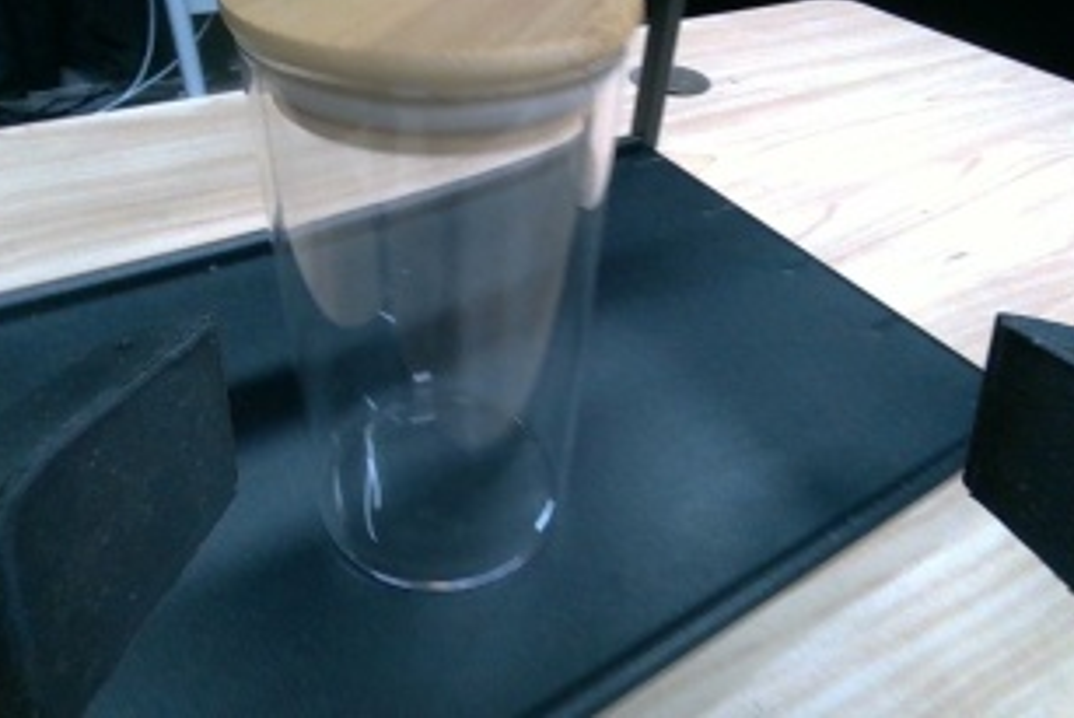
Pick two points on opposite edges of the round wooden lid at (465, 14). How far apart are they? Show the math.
Physical span ≈ 6.1 cm
Opposite edges: (225, 14), (641, 14)
Span in pixels = 641 − 225 = 416 px
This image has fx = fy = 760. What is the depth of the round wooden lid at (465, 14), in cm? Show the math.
Depth = focal length × physical span / span in pixels = 760 × 6.1 / 416 = 11.1 cm
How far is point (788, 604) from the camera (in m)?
0.194
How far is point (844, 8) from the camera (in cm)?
60.0
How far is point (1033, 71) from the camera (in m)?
0.510
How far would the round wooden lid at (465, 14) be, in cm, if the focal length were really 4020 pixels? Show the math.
Depth = focal length × physical span / span in pixels = 4020 × 6.1 / 416 = 58.9 cm
